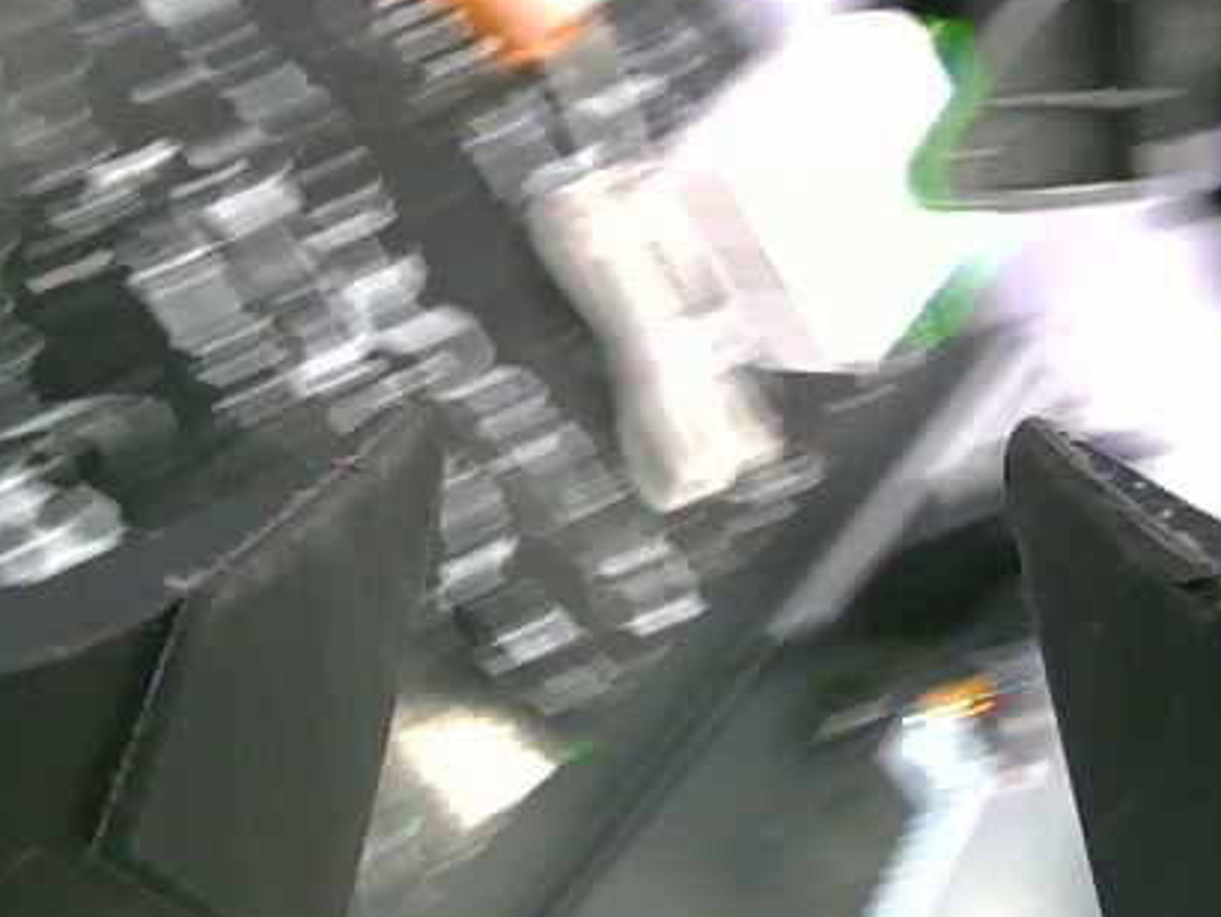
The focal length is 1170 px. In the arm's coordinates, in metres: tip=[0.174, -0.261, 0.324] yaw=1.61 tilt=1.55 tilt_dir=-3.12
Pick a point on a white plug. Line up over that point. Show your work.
White plug: at (611, 242)
Where the gripper would land: (49, 868)
Error right in the picture ≈ 0.147 m
Error up in the picture ≈ 0.301 m
Picture right, in the arm's axes = (cos(yaw), sin(yaw)) = (cos(1.61), sin(1.61)) = (-0.039, 0.999)
Picture up, in the arm's axes = (-sin(yaw), cos(yaw)) = (-0.999, -0.039)
Move = error right × picture right + error up × picture up = 0.147 × (-0.039, 0.999) + 0.301 × (-0.999, -0.039) = (-0.306, 0.135) m
New position = tip + move = (0.174, -0.261) + (-0.306, 0.135) = (-0.132, -0.126) m
Length of the move = √((-0.306)² + 0.135²) = 0.334 m
Lined up to begin with (within 0.02 m)? 0.334 ≥ 0.02, so no
